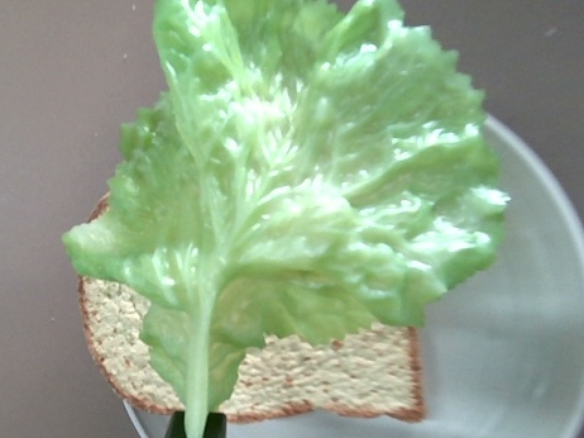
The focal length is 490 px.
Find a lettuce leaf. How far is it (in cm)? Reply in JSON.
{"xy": [295, 213], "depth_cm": 13.2}
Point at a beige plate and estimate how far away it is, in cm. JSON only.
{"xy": [534, 377], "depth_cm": 18.1}
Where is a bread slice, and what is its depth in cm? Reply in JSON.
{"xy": [331, 377], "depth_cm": 19.7}
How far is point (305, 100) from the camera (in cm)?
13.5
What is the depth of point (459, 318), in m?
0.20
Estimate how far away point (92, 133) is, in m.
0.26
